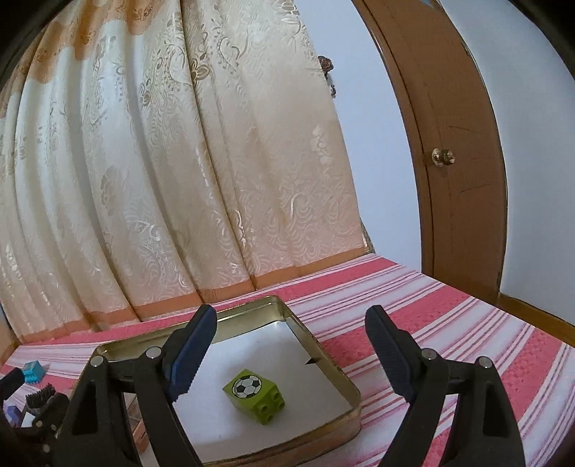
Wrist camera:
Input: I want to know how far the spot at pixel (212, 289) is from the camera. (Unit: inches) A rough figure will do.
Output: 16 in.
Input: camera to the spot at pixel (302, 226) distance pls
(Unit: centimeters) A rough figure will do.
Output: 42 cm from the camera.
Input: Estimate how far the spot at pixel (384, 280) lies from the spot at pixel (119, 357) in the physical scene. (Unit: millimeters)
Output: I get 450 mm.
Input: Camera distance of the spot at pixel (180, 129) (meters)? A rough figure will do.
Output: Depth: 0.31 m.
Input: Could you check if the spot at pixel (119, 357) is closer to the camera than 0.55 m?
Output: yep
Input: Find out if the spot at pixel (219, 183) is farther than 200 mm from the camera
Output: yep
